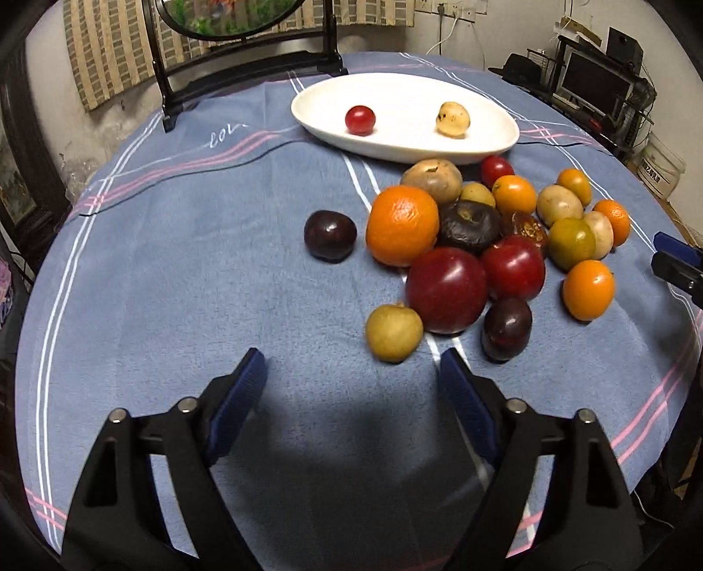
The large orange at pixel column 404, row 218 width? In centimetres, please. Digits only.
3.7
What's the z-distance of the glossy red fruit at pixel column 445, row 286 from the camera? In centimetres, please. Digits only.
11.4
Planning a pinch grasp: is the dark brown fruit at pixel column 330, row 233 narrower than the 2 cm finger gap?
no
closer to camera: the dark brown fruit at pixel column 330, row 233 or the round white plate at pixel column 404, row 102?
dark brown fruit
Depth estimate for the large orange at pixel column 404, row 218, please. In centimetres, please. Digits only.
13.1
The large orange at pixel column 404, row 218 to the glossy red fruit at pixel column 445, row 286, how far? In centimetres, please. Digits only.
4.0
